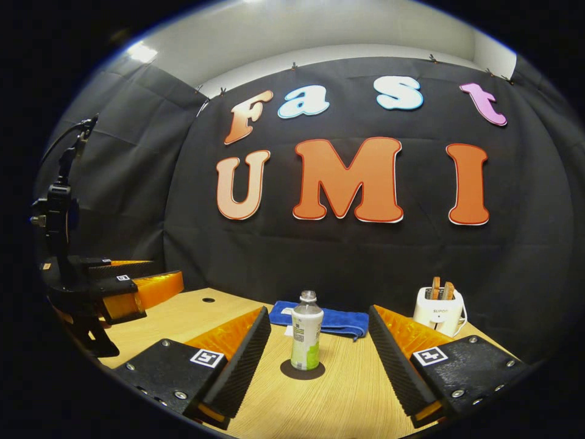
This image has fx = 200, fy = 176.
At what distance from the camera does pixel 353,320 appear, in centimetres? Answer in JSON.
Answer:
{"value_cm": 46.3}
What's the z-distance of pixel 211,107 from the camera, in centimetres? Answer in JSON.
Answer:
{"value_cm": 97.2}
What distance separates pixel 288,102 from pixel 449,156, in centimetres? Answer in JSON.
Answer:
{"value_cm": 66.9}
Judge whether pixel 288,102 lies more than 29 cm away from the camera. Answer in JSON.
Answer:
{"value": true}
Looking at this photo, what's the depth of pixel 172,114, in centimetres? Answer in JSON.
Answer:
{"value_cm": 85.2}
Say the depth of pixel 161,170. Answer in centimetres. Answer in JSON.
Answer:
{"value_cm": 81.9}
